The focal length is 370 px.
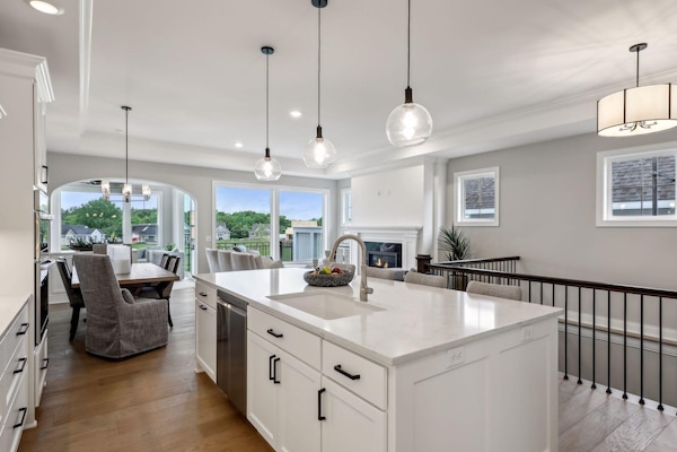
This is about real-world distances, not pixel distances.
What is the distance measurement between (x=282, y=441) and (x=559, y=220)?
4.97 metres

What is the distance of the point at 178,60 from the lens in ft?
11.1

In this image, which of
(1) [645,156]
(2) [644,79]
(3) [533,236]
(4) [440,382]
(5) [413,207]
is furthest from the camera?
(5) [413,207]

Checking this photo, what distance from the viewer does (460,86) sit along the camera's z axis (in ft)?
13.4

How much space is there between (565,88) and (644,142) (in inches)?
54.3

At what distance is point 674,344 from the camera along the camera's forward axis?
13.5ft

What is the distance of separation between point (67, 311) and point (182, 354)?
3.23 metres

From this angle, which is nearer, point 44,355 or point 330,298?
point 330,298

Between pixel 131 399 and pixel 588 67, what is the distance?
4980 mm

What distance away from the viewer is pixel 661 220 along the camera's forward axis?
4.37 m

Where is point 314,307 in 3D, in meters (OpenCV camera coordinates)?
(-0.17, 0.57, 2.57)

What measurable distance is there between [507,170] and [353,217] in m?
3.48

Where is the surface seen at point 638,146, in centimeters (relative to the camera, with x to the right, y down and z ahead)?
(367, -97, 456)

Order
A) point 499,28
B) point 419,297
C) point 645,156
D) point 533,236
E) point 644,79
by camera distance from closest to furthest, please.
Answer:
1. point 419,297
2. point 499,28
3. point 644,79
4. point 645,156
5. point 533,236

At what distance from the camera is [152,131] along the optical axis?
589 centimetres

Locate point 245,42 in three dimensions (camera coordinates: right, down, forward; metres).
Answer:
(-0.77, -1.52, 3.06)

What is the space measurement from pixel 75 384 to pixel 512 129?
225 inches

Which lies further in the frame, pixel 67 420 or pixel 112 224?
pixel 112 224

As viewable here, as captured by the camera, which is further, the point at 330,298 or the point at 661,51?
the point at 661,51

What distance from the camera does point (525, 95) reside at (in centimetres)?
434

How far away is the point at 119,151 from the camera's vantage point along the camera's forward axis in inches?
247

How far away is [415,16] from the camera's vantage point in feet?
8.86

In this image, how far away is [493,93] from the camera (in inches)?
169
